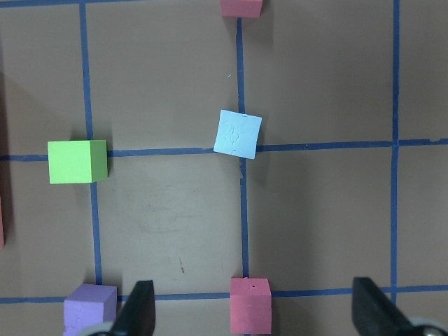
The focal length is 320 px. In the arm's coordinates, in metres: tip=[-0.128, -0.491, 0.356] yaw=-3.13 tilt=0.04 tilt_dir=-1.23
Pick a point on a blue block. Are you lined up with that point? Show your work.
Blue block: at (239, 129)
Going straight down, the gripper lands at: (236, 189)
Error right in the picture ≈ 0.002 m
Error up in the picture ≈ 0.094 m
Picture right, in the arm's axes = (cos(yaw), sin(yaw)) = (cos(-3.13), sin(-3.13)) = (-1.000, -0.012)
Picture up, in the arm's axes = (-sin(yaw), cos(yaw)) = (0.012, -1.000)
Move = error right * picture right + error up * picture up = 0.002 * (-1.000, -0.012) + 0.094 * (0.012, -1.000) = (-0.001, -0.094) m
Goal = tip + move = (-0.128, -0.491) + (-0.001, -0.094) = (-0.129, -0.585) m
Length of the move = sqrt((-0.001)^2 + (-0.094)^2) = 0.094 m
Lined up (within 0.02 m)? 0.094 >= 0.02, so no
